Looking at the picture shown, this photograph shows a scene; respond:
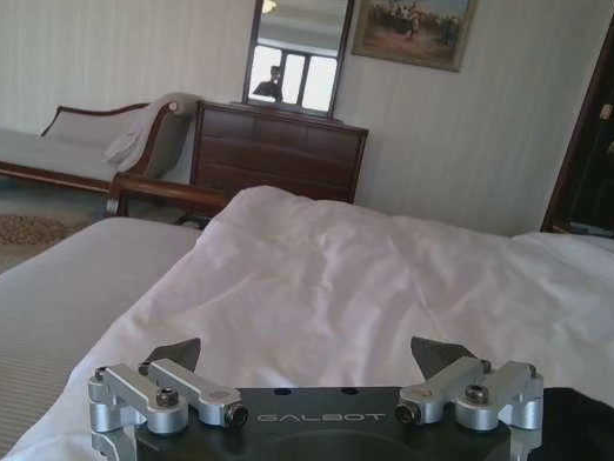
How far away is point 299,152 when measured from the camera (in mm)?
3119

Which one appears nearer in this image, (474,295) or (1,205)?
(474,295)

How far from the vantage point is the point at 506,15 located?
334.6cm

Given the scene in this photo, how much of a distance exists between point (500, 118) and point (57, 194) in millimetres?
3301

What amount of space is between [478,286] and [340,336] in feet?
1.59

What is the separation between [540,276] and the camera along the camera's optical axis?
1230 millimetres

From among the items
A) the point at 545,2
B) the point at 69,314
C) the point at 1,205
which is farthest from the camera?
the point at 545,2

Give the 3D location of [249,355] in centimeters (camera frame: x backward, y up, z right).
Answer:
(-59.7, -16.3, -7.4)

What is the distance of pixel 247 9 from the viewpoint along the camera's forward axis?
10.916 ft

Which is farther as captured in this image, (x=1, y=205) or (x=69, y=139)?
(x=69, y=139)

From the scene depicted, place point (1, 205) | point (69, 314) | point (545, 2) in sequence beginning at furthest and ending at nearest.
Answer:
point (545, 2), point (1, 205), point (69, 314)

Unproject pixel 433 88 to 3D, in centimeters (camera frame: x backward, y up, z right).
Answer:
(-346.6, 103.5, 92.0)

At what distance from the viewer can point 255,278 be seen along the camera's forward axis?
843 millimetres

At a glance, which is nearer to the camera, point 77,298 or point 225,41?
point 77,298

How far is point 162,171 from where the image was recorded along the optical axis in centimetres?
323.7

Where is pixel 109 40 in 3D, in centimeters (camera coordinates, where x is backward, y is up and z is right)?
(-337.7, 140.6, -145.8)

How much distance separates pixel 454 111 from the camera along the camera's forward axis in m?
3.50

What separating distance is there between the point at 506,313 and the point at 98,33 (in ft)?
11.50

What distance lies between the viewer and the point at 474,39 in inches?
133.21

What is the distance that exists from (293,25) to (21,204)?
7.309 feet

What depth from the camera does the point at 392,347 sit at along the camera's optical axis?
2.266 feet

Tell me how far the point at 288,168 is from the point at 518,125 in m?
1.76

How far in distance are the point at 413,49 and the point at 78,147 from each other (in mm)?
2490
